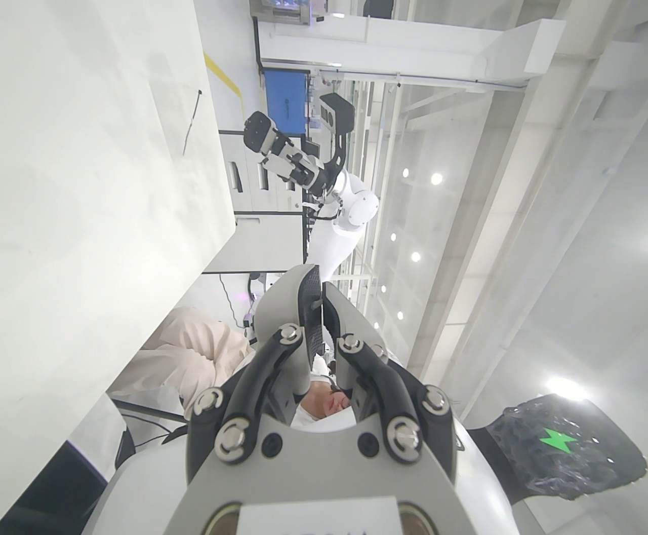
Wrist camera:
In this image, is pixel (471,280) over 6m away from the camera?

no

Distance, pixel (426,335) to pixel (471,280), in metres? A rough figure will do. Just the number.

1.4

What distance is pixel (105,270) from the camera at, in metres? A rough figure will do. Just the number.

0.2

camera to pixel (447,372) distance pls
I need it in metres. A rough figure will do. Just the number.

3.7

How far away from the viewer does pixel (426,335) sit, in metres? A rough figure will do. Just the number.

4.0

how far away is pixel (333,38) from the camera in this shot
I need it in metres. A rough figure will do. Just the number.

2.7

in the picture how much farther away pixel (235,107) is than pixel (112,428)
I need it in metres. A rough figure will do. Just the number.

1.9

